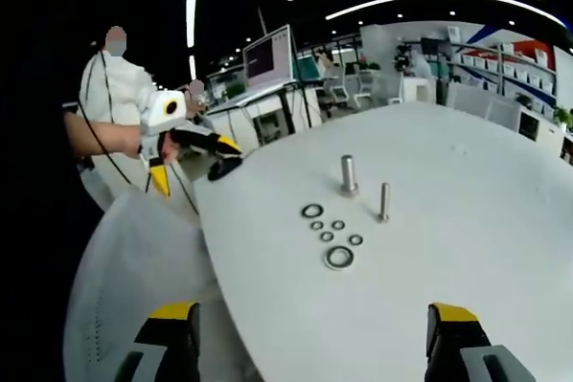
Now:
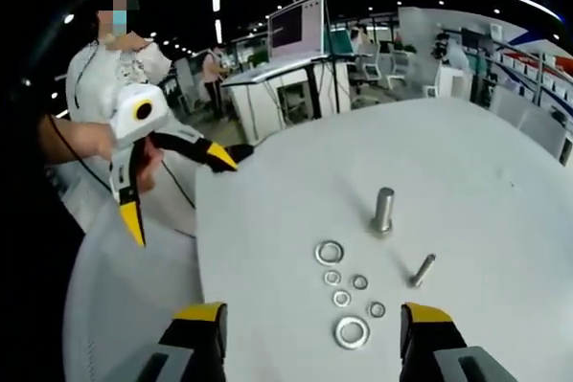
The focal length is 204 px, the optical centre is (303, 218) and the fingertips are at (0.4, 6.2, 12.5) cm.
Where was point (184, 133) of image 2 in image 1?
[199, 129]
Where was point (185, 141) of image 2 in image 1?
[200, 134]
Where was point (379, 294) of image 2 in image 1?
[356, 230]
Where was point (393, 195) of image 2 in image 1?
[352, 159]
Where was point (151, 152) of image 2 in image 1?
[168, 150]
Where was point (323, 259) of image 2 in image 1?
[307, 216]
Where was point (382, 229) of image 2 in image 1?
[350, 189]
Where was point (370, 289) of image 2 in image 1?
[347, 228]
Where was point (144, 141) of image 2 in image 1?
[165, 136]
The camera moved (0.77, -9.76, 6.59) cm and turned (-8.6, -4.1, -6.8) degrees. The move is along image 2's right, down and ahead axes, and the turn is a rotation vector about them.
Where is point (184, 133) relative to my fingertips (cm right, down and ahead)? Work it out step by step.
Same point in image 1: (199, 129)
Lens distortion: too large to triangulate
Depth by eye ≈ 19.2 cm
Right of the camera ≈ -13.9 cm
Down from the camera ≈ -9.9 cm
Offset = (right, down, depth) - fingertips = (-13.9, -9.9, 19.2) - (0.4, 6.2, 12.5) = (-14.3, -16.1, 6.7) cm
Between the fingers? no
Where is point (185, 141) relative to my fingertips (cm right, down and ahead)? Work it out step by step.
Same point in image 1: (200, 134)
Lens distortion: too large to triangulate
Depth by eye ≈ 18.9 cm
Right of the camera ≈ -13.3 cm
Down from the camera ≈ -8.7 cm
Offset = (right, down, depth) - fingertips = (-13.3, -8.7, 18.9) - (0.4, 6.2, 12.5) = (-13.7, -14.9, 6.4) cm
Between the fingers? no
